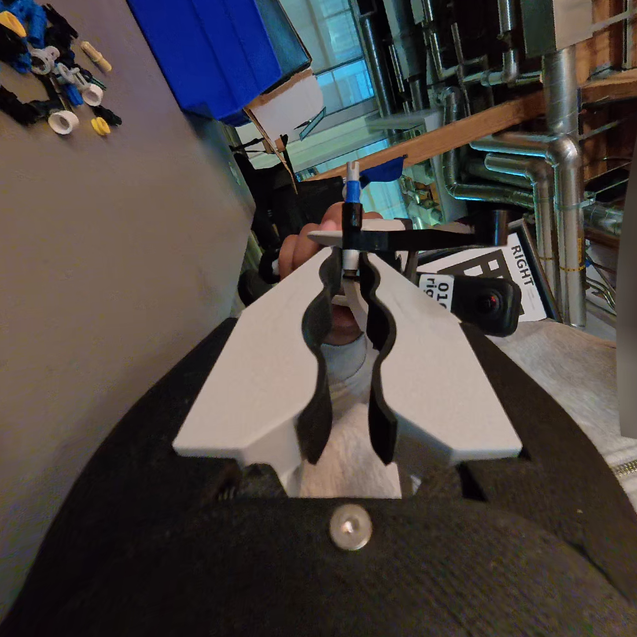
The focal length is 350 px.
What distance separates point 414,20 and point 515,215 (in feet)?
9.380

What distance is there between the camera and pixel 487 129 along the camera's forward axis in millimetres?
2616

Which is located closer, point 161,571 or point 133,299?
point 161,571

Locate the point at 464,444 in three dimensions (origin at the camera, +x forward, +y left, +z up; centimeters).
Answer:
(6.5, -2.7, -2.3)

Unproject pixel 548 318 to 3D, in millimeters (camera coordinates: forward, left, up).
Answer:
(714, -496, 3)

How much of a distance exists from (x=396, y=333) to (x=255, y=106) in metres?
0.387

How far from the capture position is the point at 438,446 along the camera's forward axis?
66 millimetres

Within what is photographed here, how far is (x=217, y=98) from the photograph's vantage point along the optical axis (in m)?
0.330

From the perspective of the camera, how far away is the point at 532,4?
1971mm

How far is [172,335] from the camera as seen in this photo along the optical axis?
6.64 inches

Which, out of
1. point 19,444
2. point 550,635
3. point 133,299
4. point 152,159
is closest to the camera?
point 550,635

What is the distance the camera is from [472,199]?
3.600 metres

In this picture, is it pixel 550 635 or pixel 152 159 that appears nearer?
pixel 550 635

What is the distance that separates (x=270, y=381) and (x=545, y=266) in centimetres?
327.1

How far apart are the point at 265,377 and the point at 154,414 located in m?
0.022

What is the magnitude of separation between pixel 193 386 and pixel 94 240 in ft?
0.301

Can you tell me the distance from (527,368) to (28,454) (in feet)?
1.014

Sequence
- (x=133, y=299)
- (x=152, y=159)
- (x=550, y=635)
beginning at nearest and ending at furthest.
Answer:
1. (x=550, y=635)
2. (x=133, y=299)
3. (x=152, y=159)

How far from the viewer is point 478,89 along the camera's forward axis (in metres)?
3.279

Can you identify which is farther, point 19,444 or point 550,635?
point 19,444

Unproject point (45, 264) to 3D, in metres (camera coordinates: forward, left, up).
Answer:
(0.113, 0.079, 0.017)

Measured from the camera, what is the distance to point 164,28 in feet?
1.001

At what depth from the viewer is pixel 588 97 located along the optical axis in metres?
2.226
